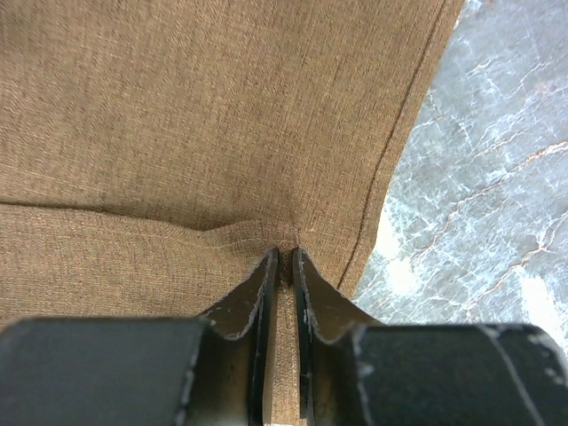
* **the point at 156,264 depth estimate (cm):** 17
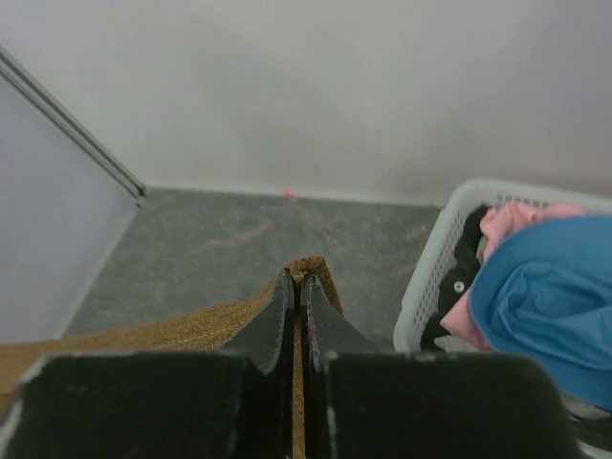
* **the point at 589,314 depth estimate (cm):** 35
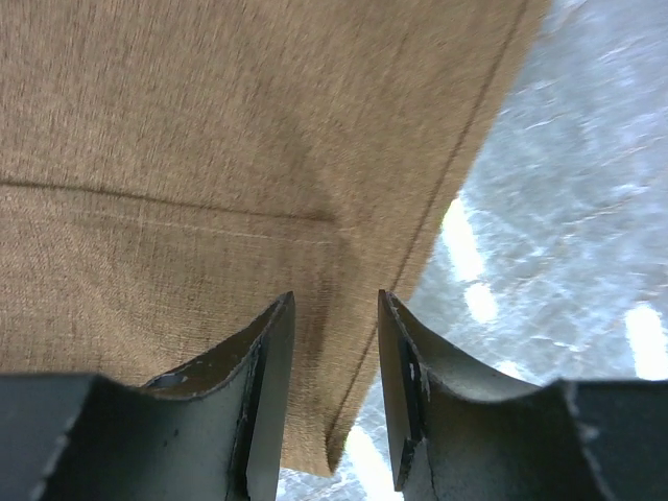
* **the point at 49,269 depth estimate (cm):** 16
